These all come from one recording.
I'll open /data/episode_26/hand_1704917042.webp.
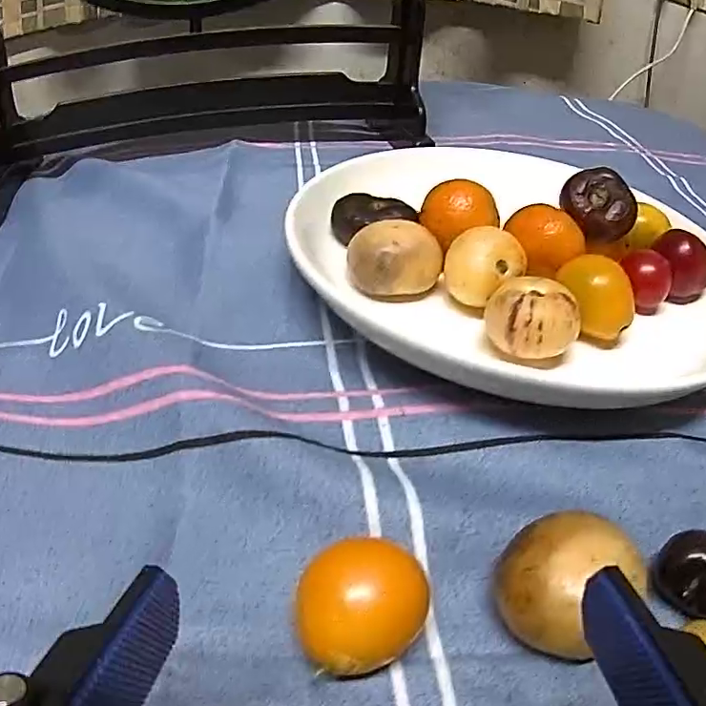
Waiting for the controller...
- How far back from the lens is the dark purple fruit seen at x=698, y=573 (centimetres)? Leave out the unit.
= 16.1
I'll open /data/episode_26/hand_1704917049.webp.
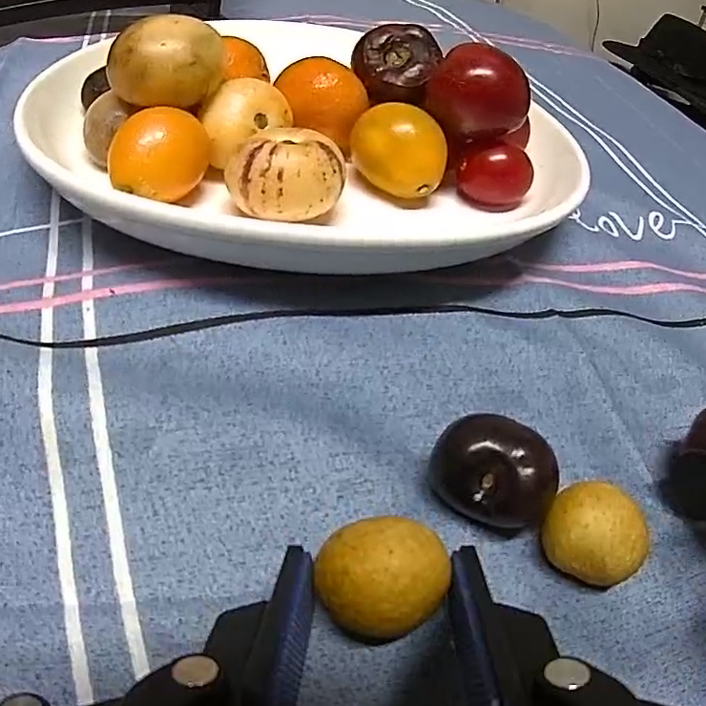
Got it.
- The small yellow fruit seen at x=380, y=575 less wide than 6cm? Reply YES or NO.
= YES
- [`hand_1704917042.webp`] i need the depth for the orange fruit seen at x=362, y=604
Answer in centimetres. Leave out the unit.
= 14.3
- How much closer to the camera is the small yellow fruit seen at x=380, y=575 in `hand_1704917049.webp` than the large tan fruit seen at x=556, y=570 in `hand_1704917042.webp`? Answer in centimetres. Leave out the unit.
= 4.1
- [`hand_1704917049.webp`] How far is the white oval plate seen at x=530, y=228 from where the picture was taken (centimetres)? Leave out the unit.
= 17.9
